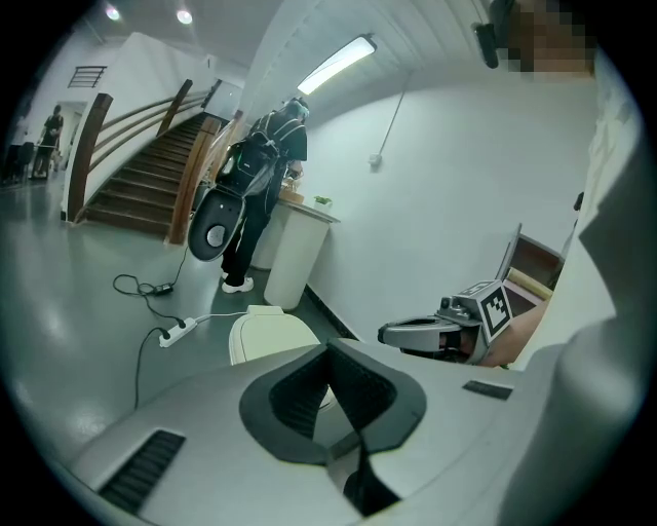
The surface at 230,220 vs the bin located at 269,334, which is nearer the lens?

bin located at 269,334

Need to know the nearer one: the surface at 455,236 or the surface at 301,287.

surface at 455,236

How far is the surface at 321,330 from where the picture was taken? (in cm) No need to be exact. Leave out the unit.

113

